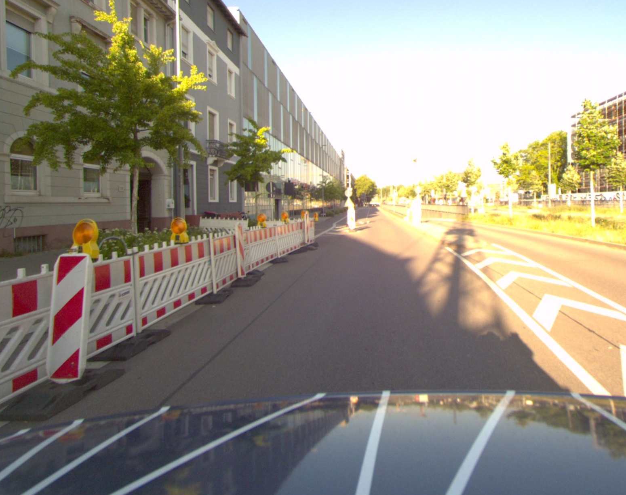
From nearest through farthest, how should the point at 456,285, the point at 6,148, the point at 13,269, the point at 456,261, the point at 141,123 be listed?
1. the point at 456,285
2. the point at 456,261
3. the point at 141,123
4. the point at 13,269
5. the point at 6,148

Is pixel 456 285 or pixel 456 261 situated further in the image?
pixel 456 261

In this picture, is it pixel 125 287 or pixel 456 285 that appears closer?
pixel 125 287

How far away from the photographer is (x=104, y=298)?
4296mm

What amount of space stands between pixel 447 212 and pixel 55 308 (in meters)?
41.2

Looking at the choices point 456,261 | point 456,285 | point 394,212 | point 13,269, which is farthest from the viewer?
point 394,212

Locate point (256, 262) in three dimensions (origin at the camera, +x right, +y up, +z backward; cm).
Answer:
(-122, -31, -928)

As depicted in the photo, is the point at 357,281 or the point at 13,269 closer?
the point at 357,281

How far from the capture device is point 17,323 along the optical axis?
3.55 metres

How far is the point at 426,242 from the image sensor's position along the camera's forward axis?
1469cm

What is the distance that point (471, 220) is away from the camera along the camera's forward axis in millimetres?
27782

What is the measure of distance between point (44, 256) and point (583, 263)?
621 inches

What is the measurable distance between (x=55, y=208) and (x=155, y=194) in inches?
248

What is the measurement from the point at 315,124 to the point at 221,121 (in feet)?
145

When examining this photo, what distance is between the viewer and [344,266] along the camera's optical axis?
33.2 ft

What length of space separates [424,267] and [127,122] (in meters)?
8.35

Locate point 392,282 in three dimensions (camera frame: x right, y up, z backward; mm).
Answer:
(1767, -738, -7824)

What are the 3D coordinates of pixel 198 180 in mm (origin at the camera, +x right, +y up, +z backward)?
(-6425, 4047, -23292)

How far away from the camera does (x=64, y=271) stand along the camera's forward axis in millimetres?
10097

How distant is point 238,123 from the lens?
29.2 m

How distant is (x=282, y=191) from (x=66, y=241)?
30.6 metres

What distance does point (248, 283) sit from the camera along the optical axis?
8136 mm

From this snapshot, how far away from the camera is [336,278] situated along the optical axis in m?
8.69
